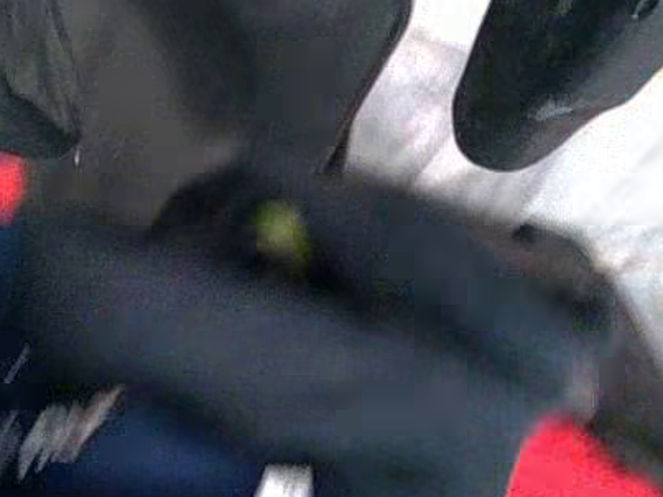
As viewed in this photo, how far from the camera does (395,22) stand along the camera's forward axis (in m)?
0.480

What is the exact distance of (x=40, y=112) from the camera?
81 millimetres

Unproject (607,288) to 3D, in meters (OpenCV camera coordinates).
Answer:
(0.463, 0.066, 1.175)

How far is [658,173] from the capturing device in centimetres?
114.2

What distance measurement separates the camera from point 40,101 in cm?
8.0

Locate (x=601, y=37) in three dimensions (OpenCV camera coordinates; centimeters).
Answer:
(2.7, -2.1, 6.8)

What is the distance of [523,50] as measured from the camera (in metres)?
0.080

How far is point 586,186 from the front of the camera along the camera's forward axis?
1141 millimetres

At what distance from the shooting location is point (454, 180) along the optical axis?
109.0cm

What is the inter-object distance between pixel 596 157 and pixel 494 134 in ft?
3.527

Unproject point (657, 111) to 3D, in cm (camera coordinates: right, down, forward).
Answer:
(48.4, -20.7, 103.0)

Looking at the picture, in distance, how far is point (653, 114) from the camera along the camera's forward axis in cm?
103.5

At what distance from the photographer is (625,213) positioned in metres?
1.212
